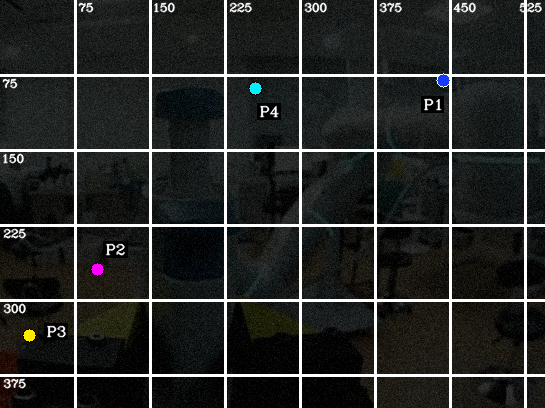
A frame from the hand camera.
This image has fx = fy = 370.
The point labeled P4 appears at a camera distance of 17.7 feet.
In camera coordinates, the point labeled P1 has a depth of 20.1 feet.
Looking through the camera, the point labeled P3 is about 6.6 feet away.
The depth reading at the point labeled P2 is 11.1 feet.
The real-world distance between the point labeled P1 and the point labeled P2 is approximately 20.8 feet.
